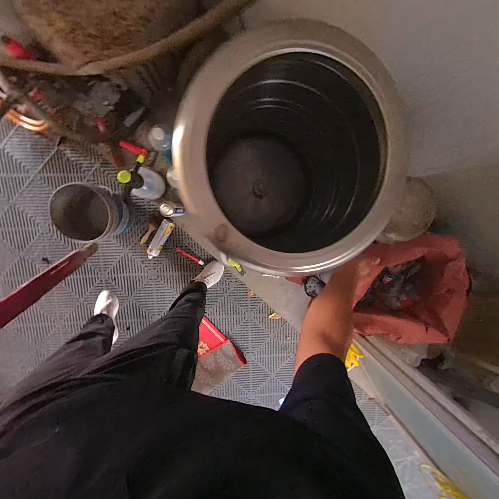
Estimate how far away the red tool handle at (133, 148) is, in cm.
100.5
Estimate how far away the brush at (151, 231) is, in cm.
120.6
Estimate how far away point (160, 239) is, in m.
1.155
